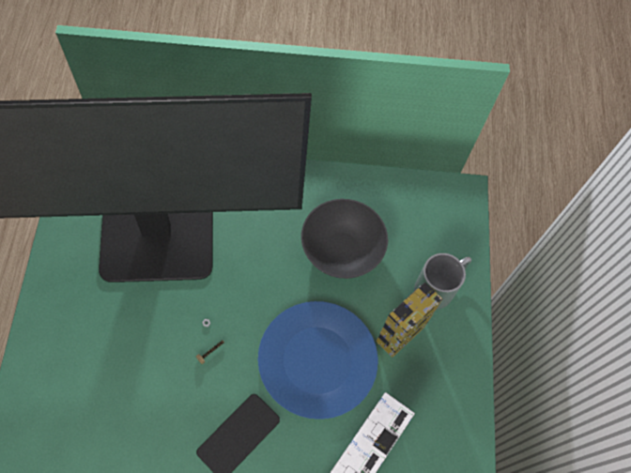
> Compared with the bowl at (344, 238), is the box at (408, 319) farther from the camera?
(1) Yes
(2) No
(2)
> Compared with the monitor at (128, 167), is the plate at (317, 359) farther from the camera?
(1) Yes
(2) No
(1)
> Compared with pixel (204, 124), is pixel (125, 255) farther from the camera?
(1) Yes
(2) No
(1)
> Compared with pixel (346, 84), is pixel (63, 95) farther from the camera?
(1) No
(2) Yes
(2)
> Compared with pixel (311, 449), is pixel (218, 72) farther from the camera?
(1) No
(2) Yes
(2)
> does pixel (414, 329) exceed 200cm in distance from the camera
(1) No
(2) Yes
(1)
> I want to know how far the box at (408, 319) is from the plate at (317, 359).
(1) 225cm
(2) 47cm
(3) 103cm
(4) 21cm
(4)
